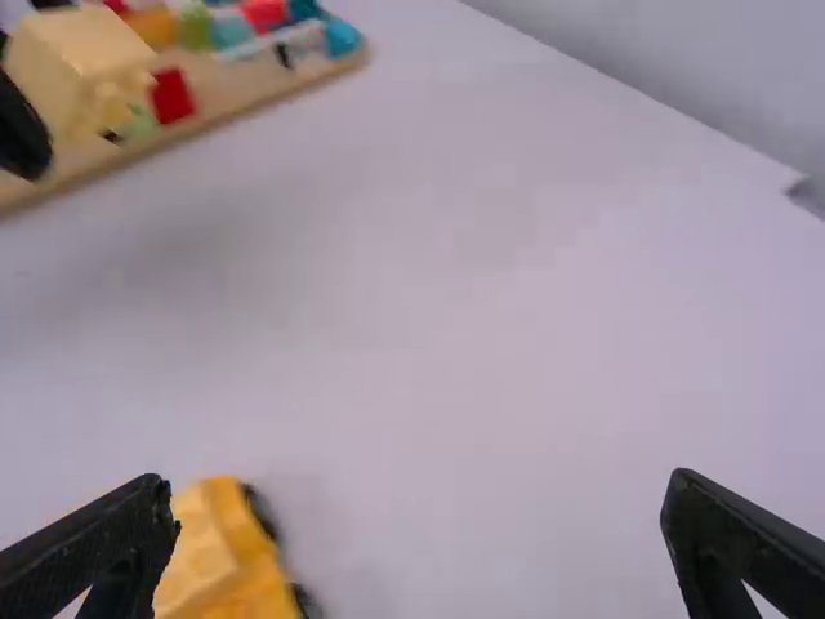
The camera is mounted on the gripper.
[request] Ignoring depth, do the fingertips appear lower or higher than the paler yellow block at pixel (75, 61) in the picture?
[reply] lower
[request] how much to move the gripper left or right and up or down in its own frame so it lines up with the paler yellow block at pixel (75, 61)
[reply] left 11.2 cm and up 7.6 cm
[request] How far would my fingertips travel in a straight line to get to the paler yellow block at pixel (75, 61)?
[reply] ~17.6 cm
